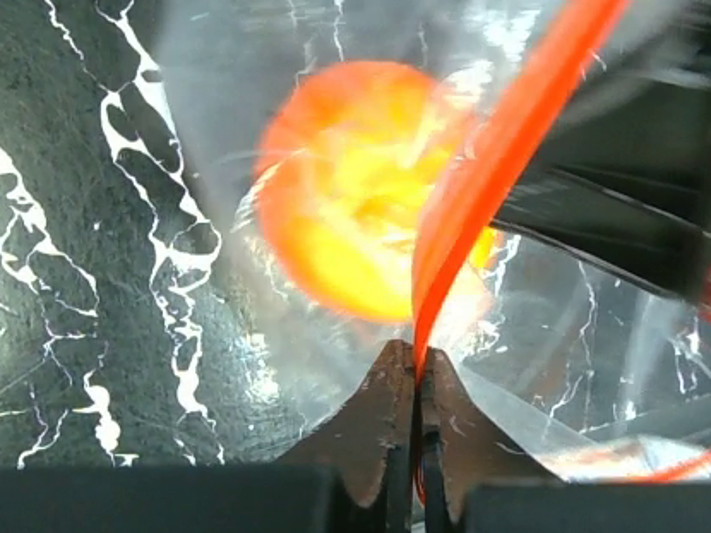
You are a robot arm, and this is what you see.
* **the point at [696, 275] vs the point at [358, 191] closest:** The point at [696, 275].
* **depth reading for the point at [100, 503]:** 4 centimetres.
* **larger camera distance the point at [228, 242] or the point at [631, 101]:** The point at [228, 242].
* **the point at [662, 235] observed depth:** 17 centimetres.
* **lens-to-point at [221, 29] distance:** 25 centimetres.
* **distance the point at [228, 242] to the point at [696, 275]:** 17 centimetres.
